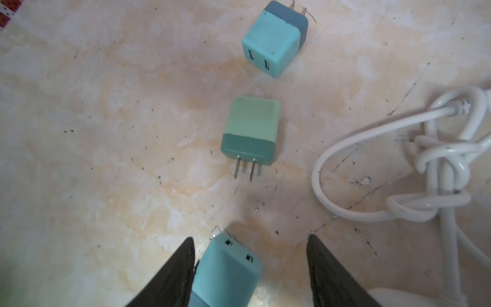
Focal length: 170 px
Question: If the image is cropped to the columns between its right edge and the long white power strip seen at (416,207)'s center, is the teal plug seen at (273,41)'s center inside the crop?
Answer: No

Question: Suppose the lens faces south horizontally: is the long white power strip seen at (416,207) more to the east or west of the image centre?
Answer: West

